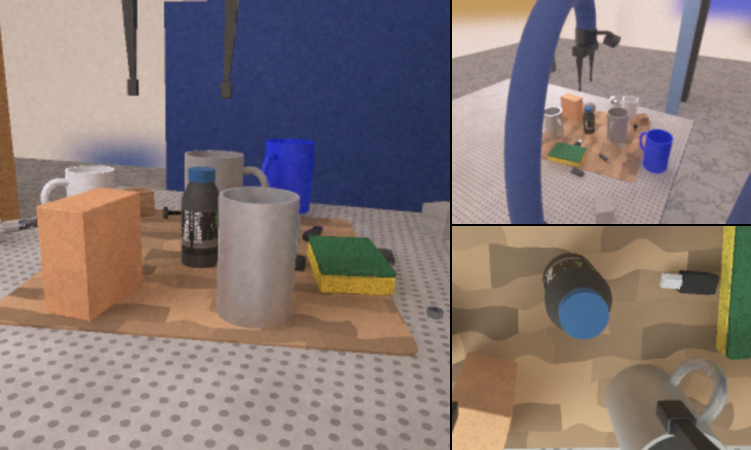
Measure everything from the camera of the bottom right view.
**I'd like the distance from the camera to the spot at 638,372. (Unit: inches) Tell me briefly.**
The spot at 638,372 sits 14.5 inches from the camera.

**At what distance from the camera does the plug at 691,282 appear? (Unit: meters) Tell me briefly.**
From the viewpoint of this photo, the plug at 691,282 is 0.348 meters away.

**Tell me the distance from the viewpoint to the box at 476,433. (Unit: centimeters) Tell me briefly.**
The camera is separated from the box at 476,433 by 27.4 centimeters.

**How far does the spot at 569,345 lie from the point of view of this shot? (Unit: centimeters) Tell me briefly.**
The range from the camera to the spot at 569,345 is 36.6 centimeters.

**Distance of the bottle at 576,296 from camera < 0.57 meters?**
yes

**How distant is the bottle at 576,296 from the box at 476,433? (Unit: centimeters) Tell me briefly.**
The Euclidean distance from the box at 476,433 to the bottle at 576,296 measures 12.4 centimeters.

